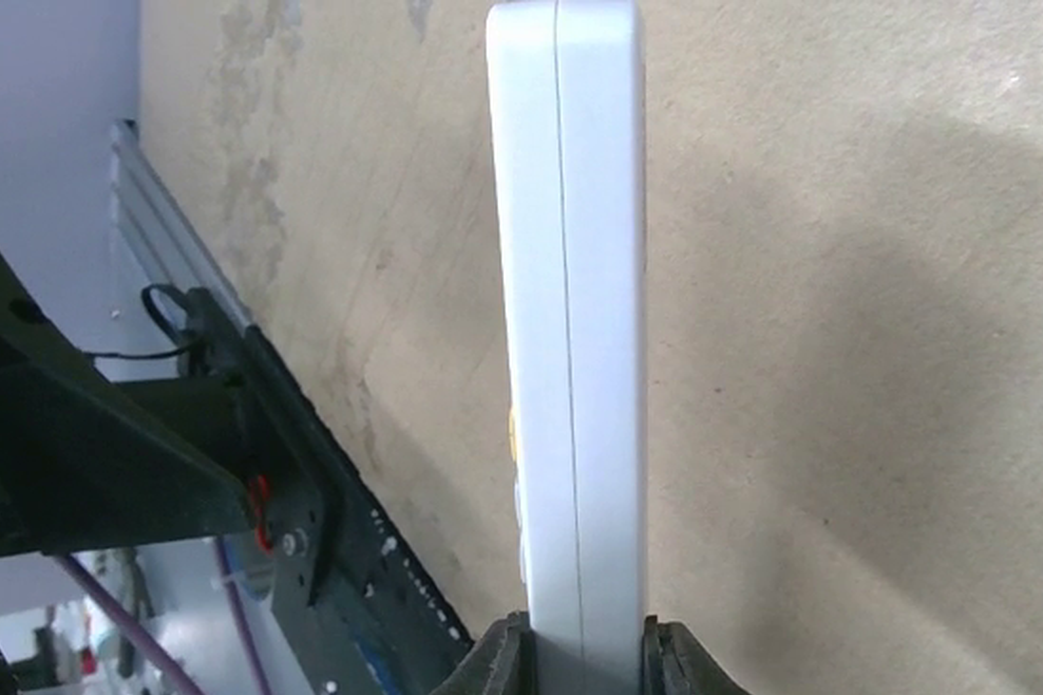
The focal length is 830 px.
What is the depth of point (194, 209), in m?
0.47
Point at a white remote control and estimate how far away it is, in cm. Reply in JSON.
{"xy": [563, 42], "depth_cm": 9.9}
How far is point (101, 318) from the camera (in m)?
0.64
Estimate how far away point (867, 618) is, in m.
0.17
